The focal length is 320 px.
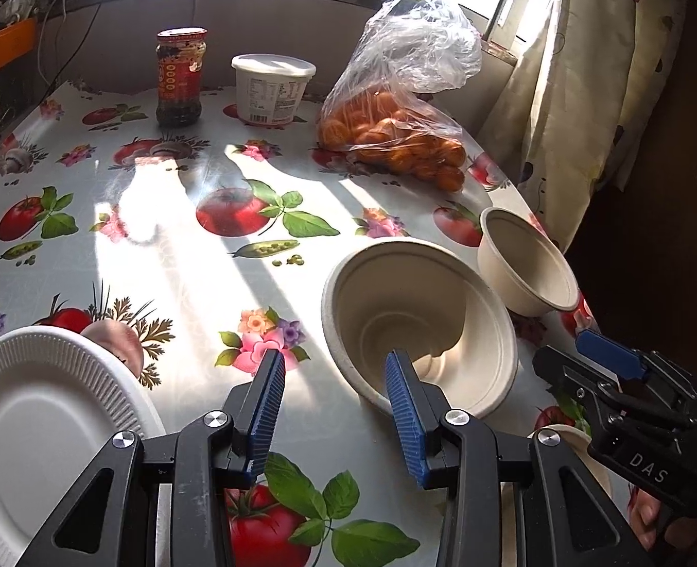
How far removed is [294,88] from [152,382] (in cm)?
38.0

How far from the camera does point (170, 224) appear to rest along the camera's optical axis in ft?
0.777

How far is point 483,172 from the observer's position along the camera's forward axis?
0.434 m

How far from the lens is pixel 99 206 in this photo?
0.741ft

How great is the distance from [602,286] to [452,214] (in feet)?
2.515

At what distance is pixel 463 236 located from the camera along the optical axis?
1.112 feet

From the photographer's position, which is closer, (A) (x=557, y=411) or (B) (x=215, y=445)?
(B) (x=215, y=445)

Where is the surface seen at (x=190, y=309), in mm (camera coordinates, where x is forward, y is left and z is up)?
(197, 108, -18)

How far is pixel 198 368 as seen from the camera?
174mm

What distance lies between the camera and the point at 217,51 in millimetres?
437

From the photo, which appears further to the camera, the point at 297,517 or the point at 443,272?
the point at 443,272

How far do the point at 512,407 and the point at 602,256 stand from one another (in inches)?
33.70

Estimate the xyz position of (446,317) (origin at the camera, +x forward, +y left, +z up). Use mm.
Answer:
(233, -74, -26)

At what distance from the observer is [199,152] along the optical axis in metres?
0.314

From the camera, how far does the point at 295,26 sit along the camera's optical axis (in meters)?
0.442

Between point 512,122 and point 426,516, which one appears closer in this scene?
point 426,516

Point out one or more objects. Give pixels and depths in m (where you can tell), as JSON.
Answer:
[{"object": "red-labelled sauce jar", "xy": [179, 78], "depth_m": 0.291}, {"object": "flower-patterned curtain", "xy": [607, 85]}, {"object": "white lidded food tub", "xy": [273, 88], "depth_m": 0.343}, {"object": "table", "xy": [170, 261], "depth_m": 0.216}]

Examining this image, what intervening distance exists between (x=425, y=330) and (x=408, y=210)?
157mm
